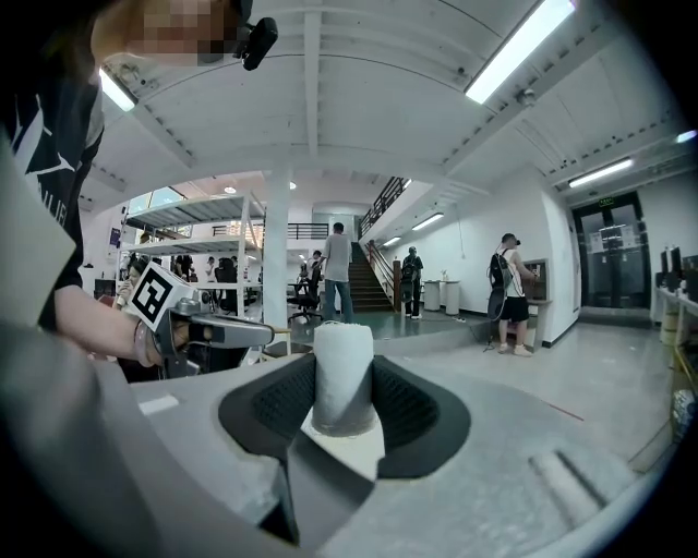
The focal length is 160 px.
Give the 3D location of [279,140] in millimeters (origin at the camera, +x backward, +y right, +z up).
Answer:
(-1747, -887, 1817)

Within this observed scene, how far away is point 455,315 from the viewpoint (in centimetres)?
307.5

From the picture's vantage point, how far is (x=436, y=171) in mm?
2170

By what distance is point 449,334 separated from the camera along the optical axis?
2.222 meters

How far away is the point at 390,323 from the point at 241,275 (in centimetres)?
250.6

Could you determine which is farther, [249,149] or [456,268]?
[456,268]

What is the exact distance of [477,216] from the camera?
2.809 metres

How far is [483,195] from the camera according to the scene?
2.575 m

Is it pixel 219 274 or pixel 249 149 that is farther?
pixel 219 274

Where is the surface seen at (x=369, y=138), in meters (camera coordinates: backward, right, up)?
(-1.801, 0.302, 1.810)

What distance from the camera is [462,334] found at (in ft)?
7.338

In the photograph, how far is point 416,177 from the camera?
222.4cm

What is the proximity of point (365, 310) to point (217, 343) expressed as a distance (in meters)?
3.965

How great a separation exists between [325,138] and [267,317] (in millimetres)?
2377

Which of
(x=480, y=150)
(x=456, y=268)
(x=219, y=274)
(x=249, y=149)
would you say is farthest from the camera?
(x=456, y=268)

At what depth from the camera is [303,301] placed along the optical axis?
300.2 cm

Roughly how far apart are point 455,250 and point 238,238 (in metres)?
4.196

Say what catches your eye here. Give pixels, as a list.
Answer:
- cylinder (343, 366)
